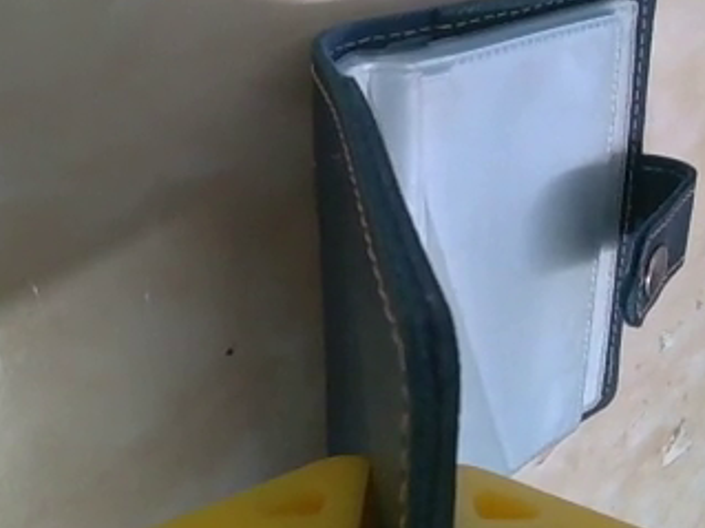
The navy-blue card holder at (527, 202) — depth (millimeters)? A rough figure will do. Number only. 154
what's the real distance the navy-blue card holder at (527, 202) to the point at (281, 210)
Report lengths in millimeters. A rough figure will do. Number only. 46
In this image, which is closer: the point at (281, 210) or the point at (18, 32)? point at (18, 32)
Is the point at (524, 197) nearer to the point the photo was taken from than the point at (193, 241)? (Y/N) N
